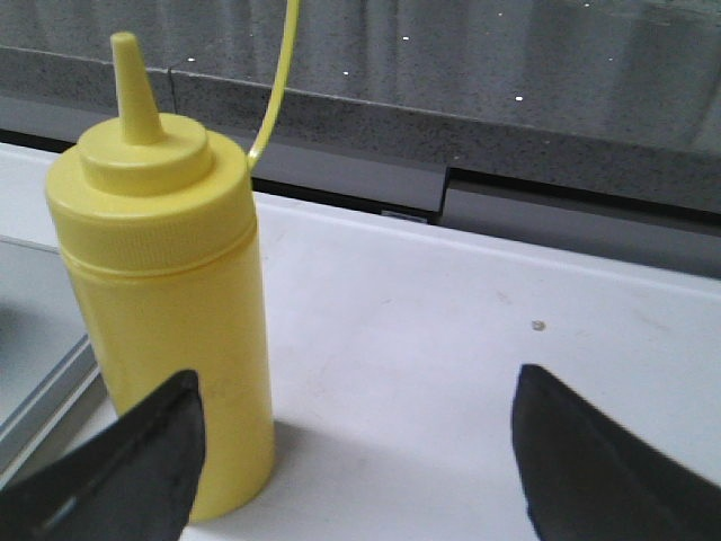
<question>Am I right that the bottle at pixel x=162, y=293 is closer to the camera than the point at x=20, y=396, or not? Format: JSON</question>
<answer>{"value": true}</answer>
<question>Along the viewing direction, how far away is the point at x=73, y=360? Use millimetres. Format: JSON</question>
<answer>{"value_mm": 280}</answer>
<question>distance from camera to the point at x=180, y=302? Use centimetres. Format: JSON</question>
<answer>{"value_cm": 17.2}</answer>
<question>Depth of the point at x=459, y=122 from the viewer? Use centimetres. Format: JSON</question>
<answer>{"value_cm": 38.4}</answer>
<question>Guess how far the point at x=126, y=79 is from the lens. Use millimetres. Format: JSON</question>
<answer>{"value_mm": 157}</answer>
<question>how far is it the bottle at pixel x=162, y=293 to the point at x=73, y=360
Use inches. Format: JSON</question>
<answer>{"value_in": 5.7}</answer>
